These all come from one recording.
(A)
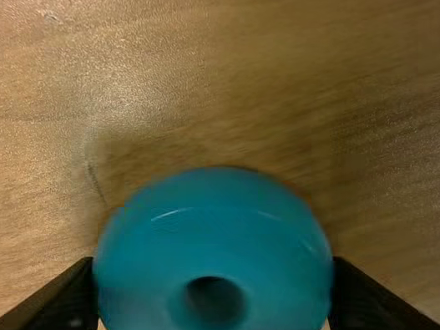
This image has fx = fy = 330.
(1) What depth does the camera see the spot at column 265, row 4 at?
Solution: Measured from the camera, the spot at column 265, row 4 is 2.9 in away.
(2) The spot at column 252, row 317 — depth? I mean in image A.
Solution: The photo places the spot at column 252, row 317 at a depth of 3.2 in.
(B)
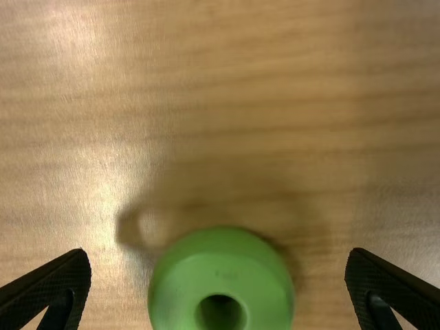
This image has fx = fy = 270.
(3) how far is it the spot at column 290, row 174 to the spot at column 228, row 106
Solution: The estimated distance from the spot at column 228, row 106 to the spot at column 290, row 174 is 1.4 in.
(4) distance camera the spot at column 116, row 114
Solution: The camera's distance to the spot at column 116, row 114 comes out to 4.0 in.
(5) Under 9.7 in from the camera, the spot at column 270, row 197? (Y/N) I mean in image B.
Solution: Y
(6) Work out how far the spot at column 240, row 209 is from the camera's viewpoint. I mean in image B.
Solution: The estimated depth of the spot at column 240, row 209 from the camera is 4.1 in.
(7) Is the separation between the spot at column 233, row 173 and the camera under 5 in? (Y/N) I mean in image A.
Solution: Y
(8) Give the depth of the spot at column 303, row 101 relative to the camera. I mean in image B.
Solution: The spot at column 303, row 101 has a depth from the camera of 3.7 in.
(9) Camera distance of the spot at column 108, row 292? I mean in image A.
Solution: The spot at column 108, row 292 appears at a camera distance of 3.1 in.
